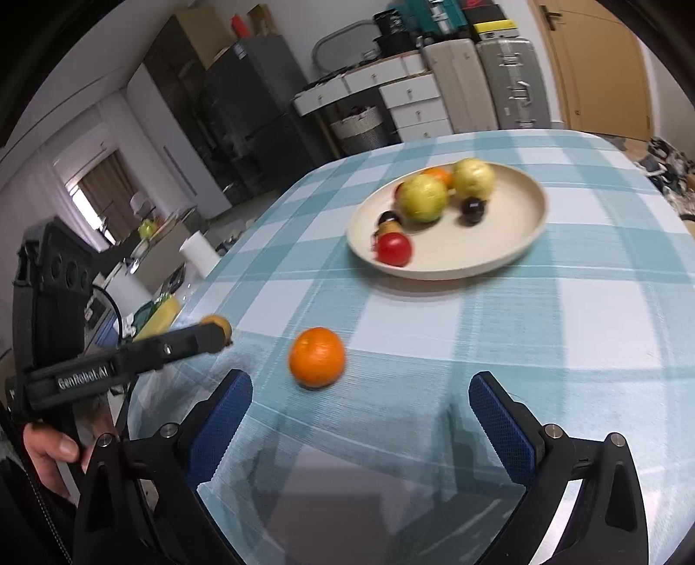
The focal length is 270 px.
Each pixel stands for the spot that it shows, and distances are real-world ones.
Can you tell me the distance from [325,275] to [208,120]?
2.69 m

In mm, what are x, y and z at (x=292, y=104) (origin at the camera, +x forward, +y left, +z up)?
(1568, 512, 1480)

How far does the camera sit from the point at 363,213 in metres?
0.28

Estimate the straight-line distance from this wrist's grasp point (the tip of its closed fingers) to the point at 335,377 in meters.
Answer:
0.05

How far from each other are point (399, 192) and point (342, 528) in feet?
0.88

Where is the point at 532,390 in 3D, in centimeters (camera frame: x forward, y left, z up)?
(12.0, -9.6, -4.9)

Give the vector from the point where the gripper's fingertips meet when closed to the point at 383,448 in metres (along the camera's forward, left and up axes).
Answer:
(0.005, -0.012, -0.047)

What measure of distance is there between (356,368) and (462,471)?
0.10 metres

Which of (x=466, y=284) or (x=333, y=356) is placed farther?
(x=466, y=284)

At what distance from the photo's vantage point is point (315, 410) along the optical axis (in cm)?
16.9

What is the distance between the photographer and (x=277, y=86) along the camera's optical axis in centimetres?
141.8

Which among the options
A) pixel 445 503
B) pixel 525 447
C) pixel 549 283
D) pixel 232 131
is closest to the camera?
pixel 525 447

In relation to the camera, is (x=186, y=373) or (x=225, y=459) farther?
(x=186, y=373)

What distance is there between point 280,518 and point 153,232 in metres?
1.49

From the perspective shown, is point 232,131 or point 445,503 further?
point 232,131

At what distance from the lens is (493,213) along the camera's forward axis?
22.6cm

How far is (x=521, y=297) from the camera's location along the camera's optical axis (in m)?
0.16

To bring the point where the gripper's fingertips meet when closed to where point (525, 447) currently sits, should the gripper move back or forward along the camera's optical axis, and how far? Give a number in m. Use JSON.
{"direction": "back", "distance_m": 0.069}

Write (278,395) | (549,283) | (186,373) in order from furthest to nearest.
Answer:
(186,373) > (278,395) > (549,283)

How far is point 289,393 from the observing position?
0.612 ft

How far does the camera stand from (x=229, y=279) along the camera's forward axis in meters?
0.37

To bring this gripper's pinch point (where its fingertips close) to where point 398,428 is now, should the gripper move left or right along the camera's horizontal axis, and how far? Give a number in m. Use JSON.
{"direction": "right", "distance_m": 0.021}

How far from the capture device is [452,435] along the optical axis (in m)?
0.12

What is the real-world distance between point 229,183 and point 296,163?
1.04m

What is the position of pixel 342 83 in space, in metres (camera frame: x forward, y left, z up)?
(1.272, 0.113, 1.375)

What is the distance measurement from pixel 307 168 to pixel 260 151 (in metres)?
0.48

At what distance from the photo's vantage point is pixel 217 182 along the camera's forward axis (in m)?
2.42
